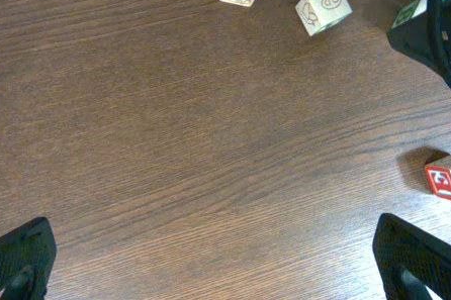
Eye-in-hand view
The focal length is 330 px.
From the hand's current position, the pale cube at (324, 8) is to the right.
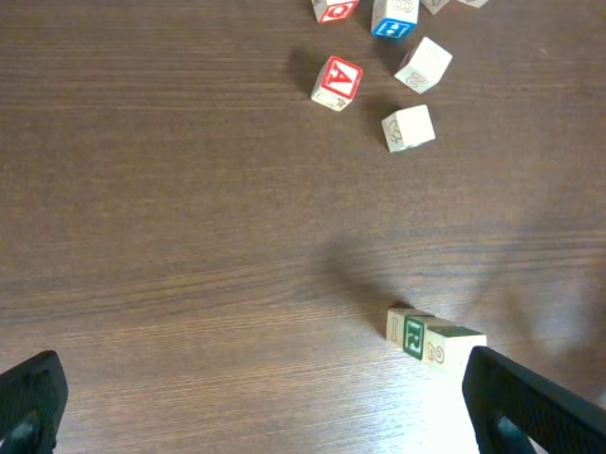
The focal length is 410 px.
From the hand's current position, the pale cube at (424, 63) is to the right.
